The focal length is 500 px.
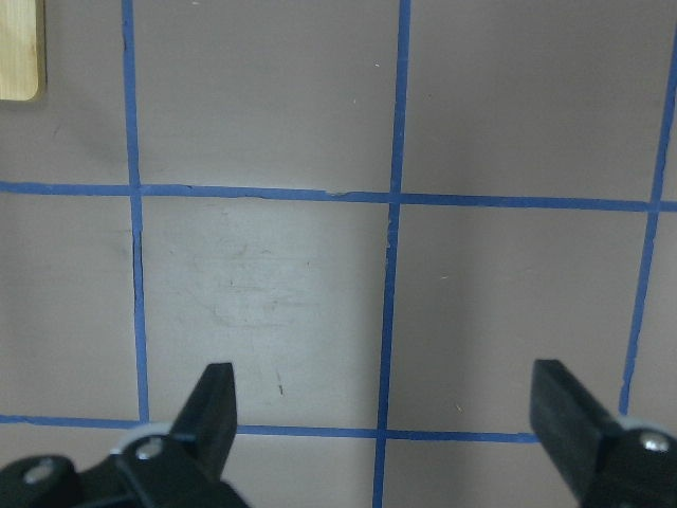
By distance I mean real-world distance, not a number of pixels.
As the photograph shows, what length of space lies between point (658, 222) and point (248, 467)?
464 mm

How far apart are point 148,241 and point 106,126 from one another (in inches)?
4.31

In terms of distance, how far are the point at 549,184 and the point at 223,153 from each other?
298mm

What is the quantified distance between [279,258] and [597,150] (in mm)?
305

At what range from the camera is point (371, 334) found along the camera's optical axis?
1.571 ft

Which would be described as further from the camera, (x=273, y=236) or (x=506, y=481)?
(x=506, y=481)

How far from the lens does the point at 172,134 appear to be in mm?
445

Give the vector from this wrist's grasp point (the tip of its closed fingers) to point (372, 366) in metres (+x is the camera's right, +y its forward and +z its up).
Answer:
(0.014, 0.326, -0.073)

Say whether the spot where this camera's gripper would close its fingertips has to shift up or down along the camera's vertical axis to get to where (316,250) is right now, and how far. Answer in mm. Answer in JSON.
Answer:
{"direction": "up", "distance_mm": 41}

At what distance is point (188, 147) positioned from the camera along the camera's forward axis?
0.447 meters

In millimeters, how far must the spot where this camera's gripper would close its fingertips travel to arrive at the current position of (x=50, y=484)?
96

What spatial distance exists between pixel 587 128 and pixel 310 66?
9.95 inches

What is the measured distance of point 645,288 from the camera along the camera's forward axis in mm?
469

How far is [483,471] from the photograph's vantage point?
1.660 ft

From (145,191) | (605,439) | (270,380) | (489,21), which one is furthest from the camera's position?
(270,380)

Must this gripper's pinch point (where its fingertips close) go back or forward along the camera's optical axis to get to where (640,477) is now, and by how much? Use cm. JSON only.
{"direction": "back", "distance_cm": 7.2}

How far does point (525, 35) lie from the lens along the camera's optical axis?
427 millimetres

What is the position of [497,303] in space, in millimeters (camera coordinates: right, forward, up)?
(144, 472, -48)

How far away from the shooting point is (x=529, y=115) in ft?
1.443

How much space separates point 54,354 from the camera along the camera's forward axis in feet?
1.591

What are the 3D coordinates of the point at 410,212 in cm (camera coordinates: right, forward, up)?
(5.9, 45.7, 3.7)

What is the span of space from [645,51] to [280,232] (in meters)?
0.359

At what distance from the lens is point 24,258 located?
1.533 ft

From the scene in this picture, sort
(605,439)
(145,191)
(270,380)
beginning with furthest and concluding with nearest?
(270,380)
(145,191)
(605,439)

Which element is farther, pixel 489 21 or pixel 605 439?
pixel 489 21

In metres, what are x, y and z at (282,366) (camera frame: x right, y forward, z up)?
(-0.063, 0.486, -0.112)

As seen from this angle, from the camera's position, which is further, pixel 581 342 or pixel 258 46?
pixel 581 342
